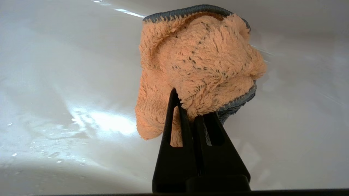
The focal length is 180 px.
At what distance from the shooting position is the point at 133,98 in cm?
21.4
